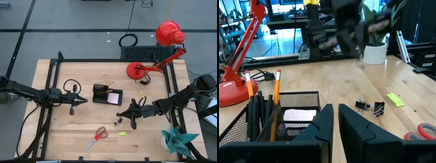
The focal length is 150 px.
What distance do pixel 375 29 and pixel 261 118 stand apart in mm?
310

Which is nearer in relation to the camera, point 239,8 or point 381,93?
point 381,93

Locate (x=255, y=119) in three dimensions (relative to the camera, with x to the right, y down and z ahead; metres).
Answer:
(-0.107, 0.057, 0.210)

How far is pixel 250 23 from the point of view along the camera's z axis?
0.438 m

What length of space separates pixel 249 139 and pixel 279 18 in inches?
44.43

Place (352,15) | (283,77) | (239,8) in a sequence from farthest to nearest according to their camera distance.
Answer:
(239,8) > (283,77) > (352,15)

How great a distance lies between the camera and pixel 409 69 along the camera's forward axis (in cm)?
52.8

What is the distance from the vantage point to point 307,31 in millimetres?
632

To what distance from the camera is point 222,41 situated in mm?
3343

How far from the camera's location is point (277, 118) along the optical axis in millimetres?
234

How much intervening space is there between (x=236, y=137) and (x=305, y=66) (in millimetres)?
459

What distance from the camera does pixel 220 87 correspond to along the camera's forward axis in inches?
17.45

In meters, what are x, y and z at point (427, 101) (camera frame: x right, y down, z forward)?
(0.244, 0.048, 0.367)

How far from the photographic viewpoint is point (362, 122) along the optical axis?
0.074 m

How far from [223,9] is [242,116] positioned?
4.443 m

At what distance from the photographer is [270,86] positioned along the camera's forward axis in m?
0.492

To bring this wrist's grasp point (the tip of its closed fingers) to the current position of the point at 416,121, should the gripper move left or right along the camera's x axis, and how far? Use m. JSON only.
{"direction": "right", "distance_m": 0.180}

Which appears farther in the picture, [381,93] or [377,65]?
[377,65]

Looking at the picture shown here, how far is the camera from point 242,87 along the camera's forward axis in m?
0.438

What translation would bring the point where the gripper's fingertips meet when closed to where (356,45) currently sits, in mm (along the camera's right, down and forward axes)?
(57, -96, 205)

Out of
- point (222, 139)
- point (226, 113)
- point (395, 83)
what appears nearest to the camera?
point (222, 139)

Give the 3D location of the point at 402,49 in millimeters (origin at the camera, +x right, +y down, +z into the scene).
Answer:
(304, -130, 610)

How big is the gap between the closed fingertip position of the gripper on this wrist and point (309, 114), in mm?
229

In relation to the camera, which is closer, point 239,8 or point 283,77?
point 283,77

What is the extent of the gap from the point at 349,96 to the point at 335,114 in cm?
8.3

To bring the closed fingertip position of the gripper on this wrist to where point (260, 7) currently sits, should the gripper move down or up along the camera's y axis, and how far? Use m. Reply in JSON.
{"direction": "up", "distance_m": 0.248}

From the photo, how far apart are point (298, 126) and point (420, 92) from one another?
33.6 cm
